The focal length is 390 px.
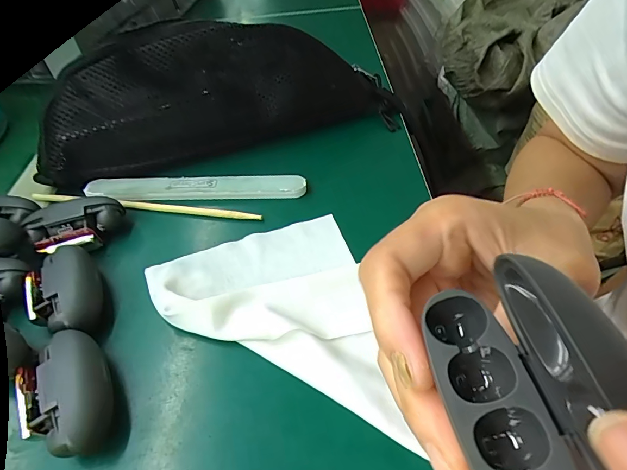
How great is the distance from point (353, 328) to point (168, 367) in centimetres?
10.4

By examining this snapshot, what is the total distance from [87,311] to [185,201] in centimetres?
10.9

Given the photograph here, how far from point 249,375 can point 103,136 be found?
0.704ft

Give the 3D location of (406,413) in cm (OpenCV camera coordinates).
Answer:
(2.8, 5.4, 11.8)

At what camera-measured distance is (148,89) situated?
0.306 meters

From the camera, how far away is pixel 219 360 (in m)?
0.214

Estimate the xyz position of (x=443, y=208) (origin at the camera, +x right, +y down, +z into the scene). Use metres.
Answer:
(0.050, -0.010, 0.152)

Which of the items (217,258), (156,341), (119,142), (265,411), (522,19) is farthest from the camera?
(522,19)

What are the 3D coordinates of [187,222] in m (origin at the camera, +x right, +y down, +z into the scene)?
(-0.095, -0.009, 0.295)

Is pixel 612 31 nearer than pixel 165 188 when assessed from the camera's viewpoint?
Yes

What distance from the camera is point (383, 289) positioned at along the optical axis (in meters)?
0.126

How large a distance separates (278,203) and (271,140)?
0.071m

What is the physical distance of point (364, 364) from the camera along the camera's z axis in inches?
8.02

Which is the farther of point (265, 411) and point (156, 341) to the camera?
point (156, 341)

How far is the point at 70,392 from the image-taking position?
0.602 feet

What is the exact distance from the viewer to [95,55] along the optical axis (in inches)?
11.68

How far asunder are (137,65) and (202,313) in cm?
21.1

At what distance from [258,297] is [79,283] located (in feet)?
0.354

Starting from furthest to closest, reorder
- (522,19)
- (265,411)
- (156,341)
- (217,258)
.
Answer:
(522,19) → (217,258) → (156,341) → (265,411)

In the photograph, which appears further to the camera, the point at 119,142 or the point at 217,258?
the point at 119,142

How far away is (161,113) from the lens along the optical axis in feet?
1.005

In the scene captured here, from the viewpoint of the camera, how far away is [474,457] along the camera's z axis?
96 mm

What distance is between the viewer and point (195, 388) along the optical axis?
0.673ft
